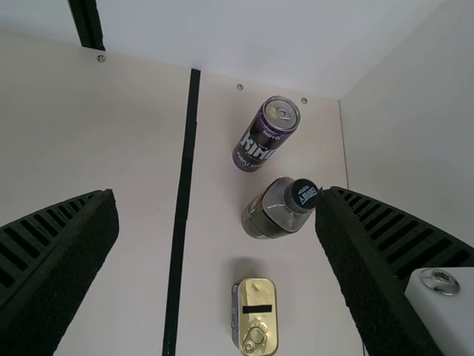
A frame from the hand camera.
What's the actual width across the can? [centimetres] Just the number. 5.3
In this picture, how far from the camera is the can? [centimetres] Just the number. 39.6
